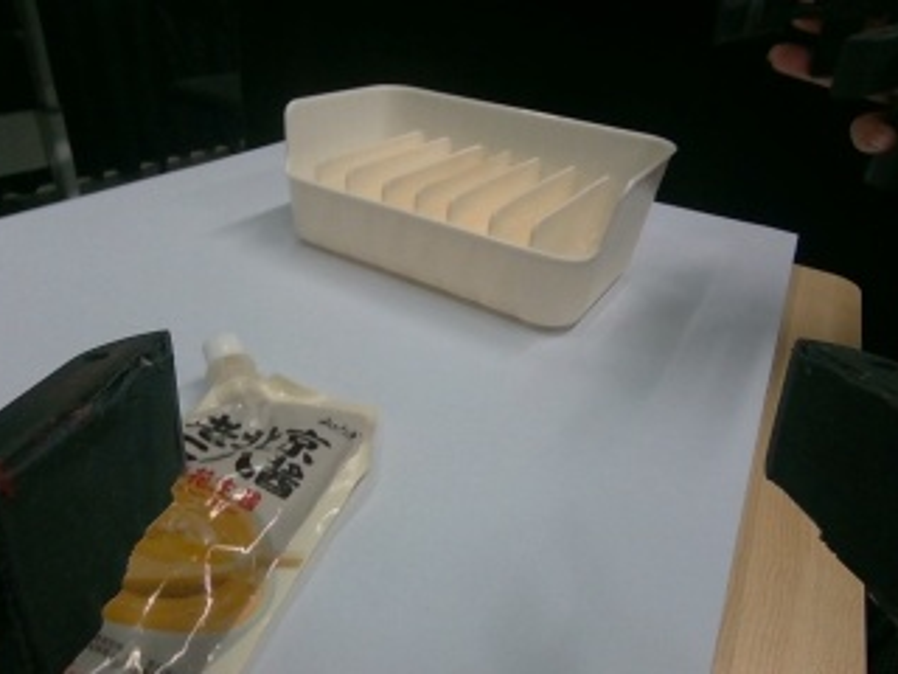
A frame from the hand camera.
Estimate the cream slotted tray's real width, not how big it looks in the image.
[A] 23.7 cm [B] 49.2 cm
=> A
